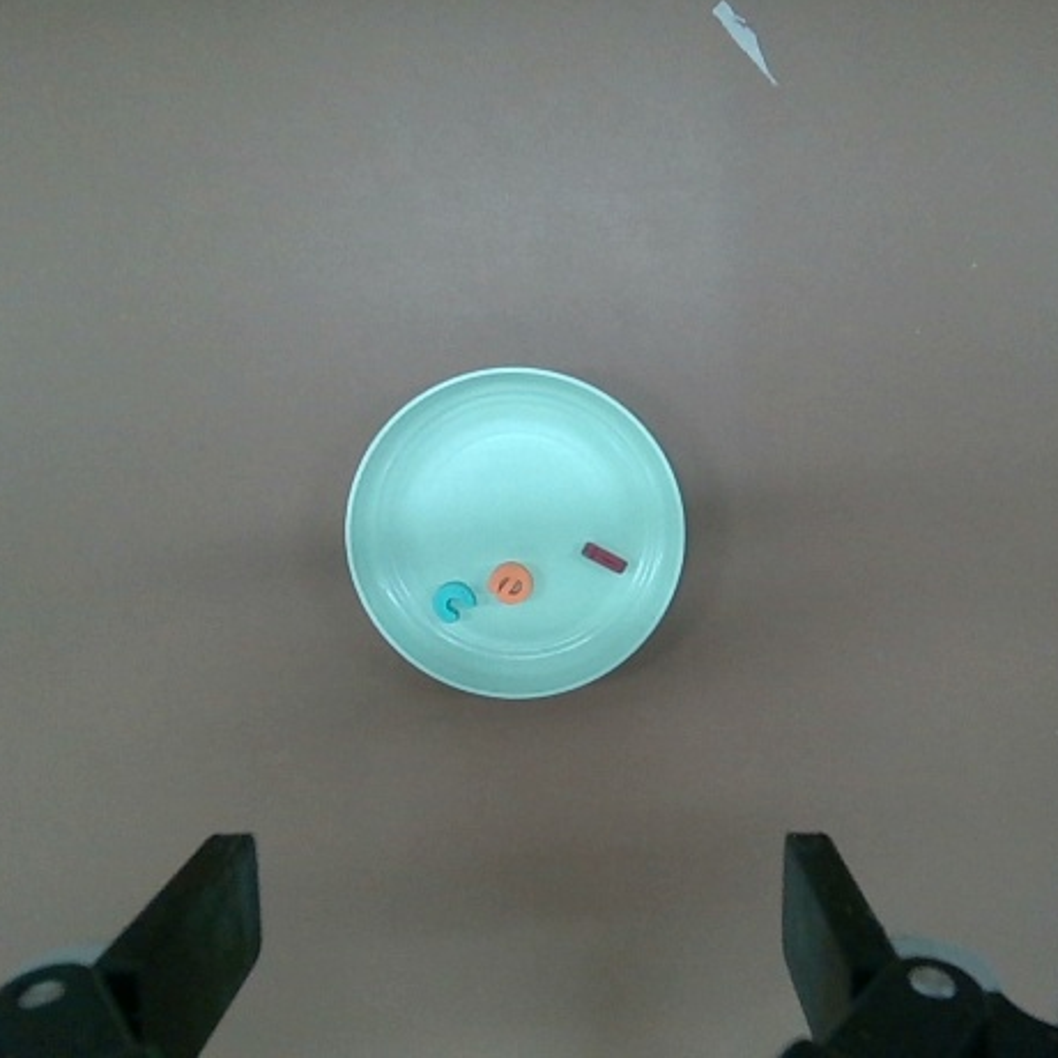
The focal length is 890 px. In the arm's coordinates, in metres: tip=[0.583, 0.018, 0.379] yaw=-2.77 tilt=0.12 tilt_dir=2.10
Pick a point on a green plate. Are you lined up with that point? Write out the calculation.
Green plate: at (514, 465)
Spot straight below the gripper: (550, 488)
Error right in the image ≈ -0.021 m
Error up in the image ≈ 0.015 m
Image right, in the arm's axes = (cos(yaw), sin(yaw)) = (cos(-2.77), sin(-2.77)) = (-0.932, -0.363)
Image up, in the arm's axes = (-sin(yaw), cos(yaw)) = (0.363, -0.932)
Move = error right · image right + error up · image up = -0.021 · (-0.932, -0.363) + 0.015 · (0.363, -0.932) = (0.025, -0.006) m
New position = tip + move = (0.583, 0.018) + (0.025, -0.006) = (0.608, 0.012) m
Distance to move = √(0.025² + (-0.006)²) = 0.026 m
Lined up (within 0.02 m)? 0.026 ≥ 0.02, so no
